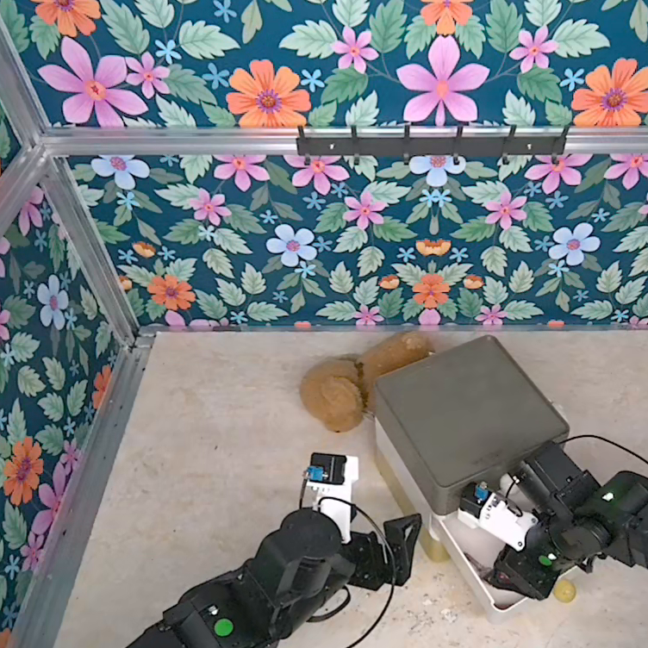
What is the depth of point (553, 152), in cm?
94.2
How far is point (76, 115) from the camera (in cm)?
93.8
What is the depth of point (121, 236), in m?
1.105
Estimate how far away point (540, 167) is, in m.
1.009
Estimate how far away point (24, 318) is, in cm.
96.1
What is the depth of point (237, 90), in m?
0.908
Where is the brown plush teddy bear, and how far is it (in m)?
(340, 391), 0.993 m
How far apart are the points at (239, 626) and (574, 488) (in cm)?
36.0
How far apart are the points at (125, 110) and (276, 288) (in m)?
0.385
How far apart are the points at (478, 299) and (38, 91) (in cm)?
78.5
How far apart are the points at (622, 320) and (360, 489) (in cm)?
63.9
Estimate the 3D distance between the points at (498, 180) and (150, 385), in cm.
71.9
